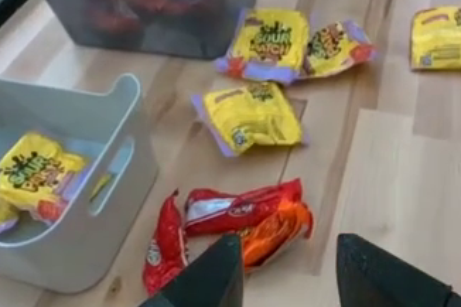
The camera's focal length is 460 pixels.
Query: Which side should the yellow candy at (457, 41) be moved toward, right or left in this photo, to come in line with the gripper?
A. left
B. right
Result: A
Query: To reach the orange packet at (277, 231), which way would the yellow candy need to slide across the image, right or left?
A. left
B. right
Result: A
Query: If the robot picked up the yellow candy and carried it over to the orange packet, would it move up or down in the image?
A. up
B. down
Result: B
